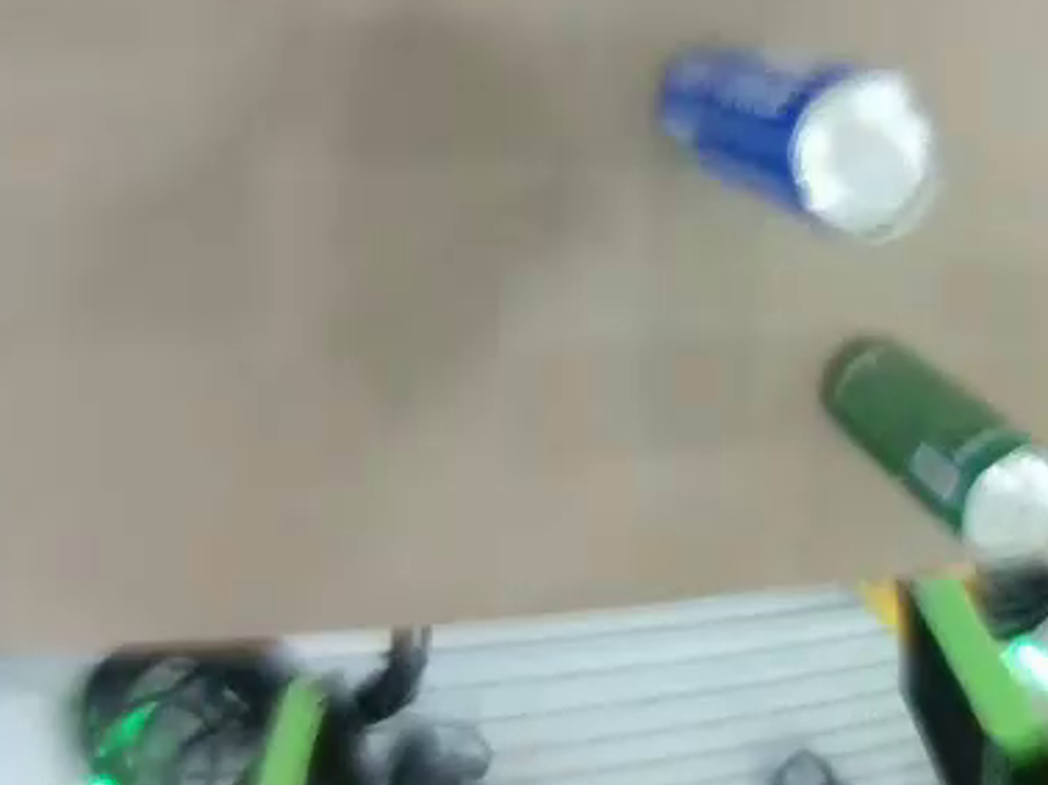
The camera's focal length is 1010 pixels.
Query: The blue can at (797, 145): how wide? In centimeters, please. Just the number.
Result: 4.5
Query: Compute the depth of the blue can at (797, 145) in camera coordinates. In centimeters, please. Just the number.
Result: 28.9
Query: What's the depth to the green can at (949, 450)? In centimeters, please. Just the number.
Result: 38.2
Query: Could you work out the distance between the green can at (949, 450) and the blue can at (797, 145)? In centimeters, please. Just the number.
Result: 15.8
